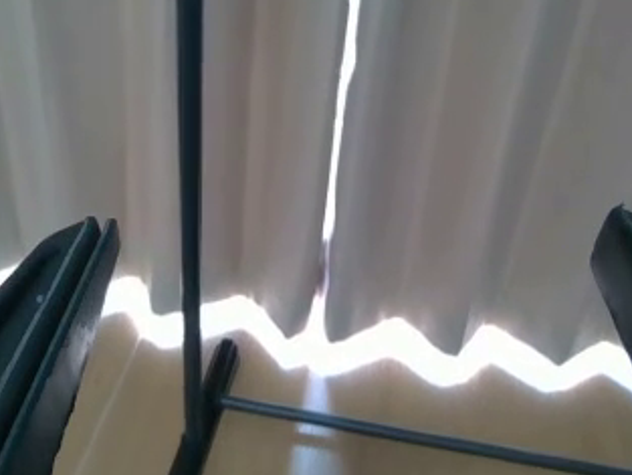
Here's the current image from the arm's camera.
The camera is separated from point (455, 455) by 38.7in.
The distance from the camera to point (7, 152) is 41.1in.
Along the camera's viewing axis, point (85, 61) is 36.7in out.
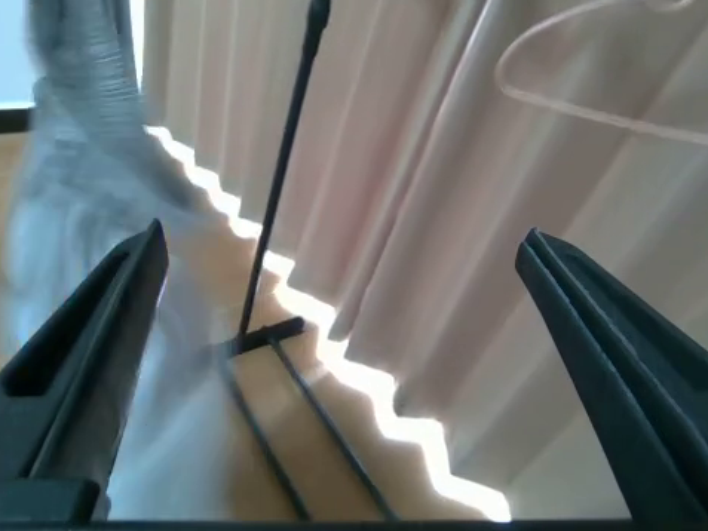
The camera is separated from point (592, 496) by 37.4in.
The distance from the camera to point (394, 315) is 46.3in.
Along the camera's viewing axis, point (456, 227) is 38.4in out.
